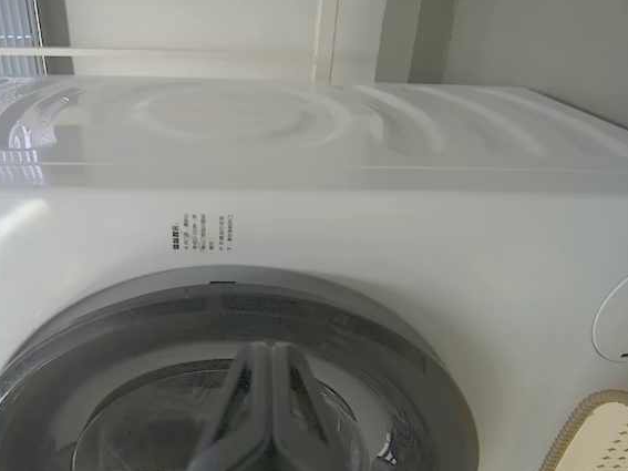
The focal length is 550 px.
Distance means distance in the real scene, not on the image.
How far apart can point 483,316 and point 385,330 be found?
0.104 metres

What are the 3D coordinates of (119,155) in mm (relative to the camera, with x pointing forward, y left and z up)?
(418, 153, 63)

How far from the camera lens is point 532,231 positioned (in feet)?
1.392

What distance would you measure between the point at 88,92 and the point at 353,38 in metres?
0.606

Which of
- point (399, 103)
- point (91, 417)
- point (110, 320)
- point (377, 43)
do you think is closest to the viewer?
point (110, 320)

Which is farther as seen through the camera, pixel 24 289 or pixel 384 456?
pixel 384 456

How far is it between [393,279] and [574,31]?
466 millimetres

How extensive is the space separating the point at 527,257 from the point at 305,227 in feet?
0.575

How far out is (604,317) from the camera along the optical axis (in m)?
0.474

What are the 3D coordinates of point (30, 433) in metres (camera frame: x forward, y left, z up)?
(0.418, 0.235, -0.165)

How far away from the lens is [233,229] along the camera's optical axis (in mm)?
391

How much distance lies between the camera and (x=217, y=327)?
377 millimetres

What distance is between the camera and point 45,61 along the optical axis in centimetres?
100.1

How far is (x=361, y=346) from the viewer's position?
402 millimetres

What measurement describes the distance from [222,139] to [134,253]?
13.9 cm

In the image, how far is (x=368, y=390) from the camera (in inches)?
17.23

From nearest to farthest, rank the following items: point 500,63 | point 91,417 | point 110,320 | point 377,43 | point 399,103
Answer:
point 110,320
point 91,417
point 399,103
point 500,63
point 377,43

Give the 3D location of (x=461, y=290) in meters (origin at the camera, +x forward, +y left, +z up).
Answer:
(0.441, -0.115, -0.044)

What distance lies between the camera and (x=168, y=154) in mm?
431

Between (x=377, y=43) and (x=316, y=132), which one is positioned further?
(x=377, y=43)

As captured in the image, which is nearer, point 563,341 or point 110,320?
point 110,320

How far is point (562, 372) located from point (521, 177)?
0.188 metres

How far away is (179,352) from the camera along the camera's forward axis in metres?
0.396
